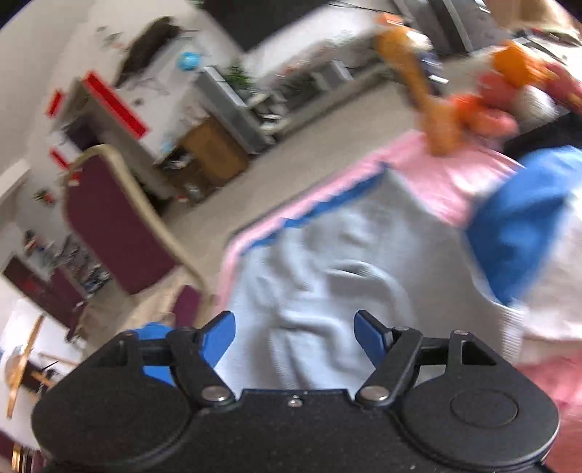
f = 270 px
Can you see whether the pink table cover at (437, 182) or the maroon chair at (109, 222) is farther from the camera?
The maroon chair.

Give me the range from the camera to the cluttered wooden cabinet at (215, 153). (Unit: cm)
~220.2 cm.

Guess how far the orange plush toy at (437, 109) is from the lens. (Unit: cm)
~39.5 cm.

